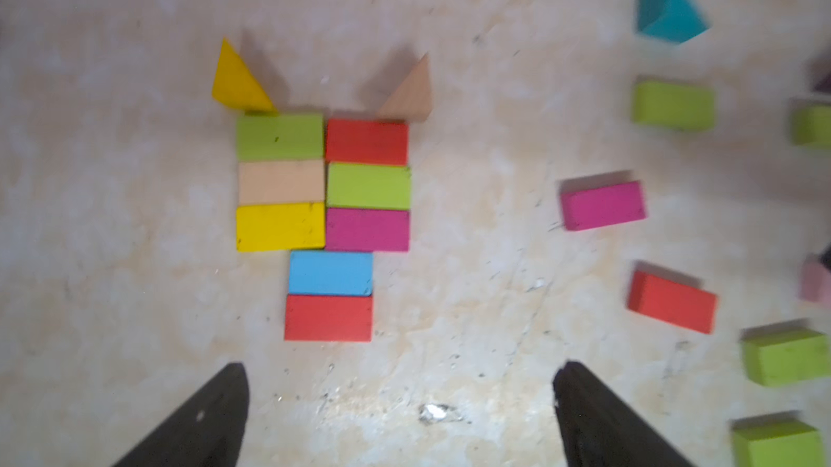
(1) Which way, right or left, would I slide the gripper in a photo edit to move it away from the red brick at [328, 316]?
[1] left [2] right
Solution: 2
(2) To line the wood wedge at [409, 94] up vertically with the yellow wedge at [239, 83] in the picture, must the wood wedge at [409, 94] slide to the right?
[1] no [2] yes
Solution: 1
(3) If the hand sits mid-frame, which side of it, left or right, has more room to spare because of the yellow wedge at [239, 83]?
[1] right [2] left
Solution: 1
